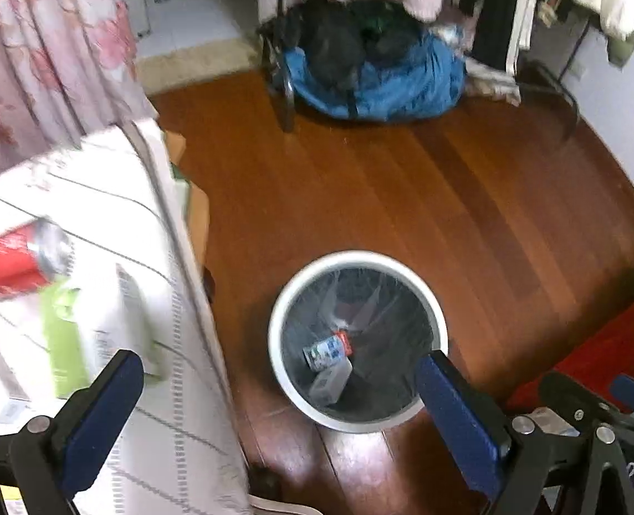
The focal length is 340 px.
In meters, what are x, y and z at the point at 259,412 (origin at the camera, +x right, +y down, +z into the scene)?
(-0.110, 0.314, 0.627)

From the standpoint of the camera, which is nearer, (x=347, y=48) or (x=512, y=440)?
(x=512, y=440)

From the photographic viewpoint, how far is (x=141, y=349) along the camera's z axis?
208mm

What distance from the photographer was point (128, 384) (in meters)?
0.092

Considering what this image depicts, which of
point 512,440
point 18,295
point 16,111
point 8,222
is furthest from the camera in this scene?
point 16,111

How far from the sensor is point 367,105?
88.6 cm

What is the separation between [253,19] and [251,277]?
1.329m

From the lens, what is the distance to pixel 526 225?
0.921 meters

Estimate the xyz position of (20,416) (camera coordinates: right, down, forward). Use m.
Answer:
(-0.259, 0.146, 0.191)

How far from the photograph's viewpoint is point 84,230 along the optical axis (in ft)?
0.917

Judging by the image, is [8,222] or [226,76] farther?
[226,76]

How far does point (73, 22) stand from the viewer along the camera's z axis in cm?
54.4

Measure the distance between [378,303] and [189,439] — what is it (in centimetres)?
40.0

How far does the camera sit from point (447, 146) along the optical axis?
1.021 metres

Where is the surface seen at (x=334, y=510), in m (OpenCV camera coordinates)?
(0.051, 0.513, 0.550)

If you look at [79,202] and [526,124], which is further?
[526,124]

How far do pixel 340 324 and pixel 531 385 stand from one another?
1.447 feet

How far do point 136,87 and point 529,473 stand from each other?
3.660ft

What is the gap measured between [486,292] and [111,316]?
2.764 ft

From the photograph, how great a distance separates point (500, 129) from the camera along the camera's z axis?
3.666 feet

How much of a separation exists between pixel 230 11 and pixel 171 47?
0.446 metres

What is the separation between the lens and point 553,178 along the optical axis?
1.050 meters

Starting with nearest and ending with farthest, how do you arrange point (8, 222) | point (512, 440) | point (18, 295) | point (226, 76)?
point (512, 440), point (18, 295), point (8, 222), point (226, 76)
